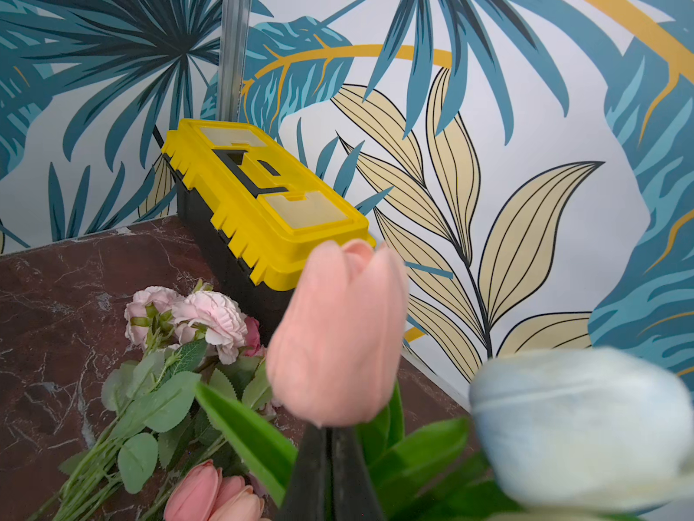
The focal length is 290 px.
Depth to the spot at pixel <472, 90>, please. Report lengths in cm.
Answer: The camera is 37.0cm from the spot at pixel <472, 90>.
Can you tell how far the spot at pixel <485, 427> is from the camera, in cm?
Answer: That's 7.3cm.
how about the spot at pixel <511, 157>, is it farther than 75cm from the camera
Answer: No.
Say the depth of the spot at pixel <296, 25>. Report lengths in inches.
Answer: 18.3in from the camera.
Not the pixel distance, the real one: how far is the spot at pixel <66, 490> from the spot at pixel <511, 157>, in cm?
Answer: Straight line: 51.4cm.
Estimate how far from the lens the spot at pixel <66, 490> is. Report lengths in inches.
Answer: 7.8in from the camera.
